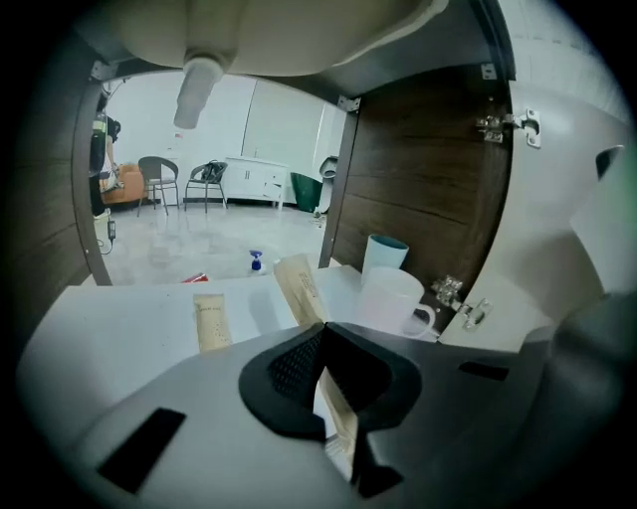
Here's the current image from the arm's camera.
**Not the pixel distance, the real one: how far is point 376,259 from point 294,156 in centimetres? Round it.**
Approximately 331 cm.

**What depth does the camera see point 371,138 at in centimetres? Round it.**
Approximately 34 cm.

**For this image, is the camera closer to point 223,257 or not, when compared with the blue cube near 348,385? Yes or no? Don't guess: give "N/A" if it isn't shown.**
N/A

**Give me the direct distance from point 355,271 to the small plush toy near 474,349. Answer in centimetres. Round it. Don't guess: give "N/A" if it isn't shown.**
N/A

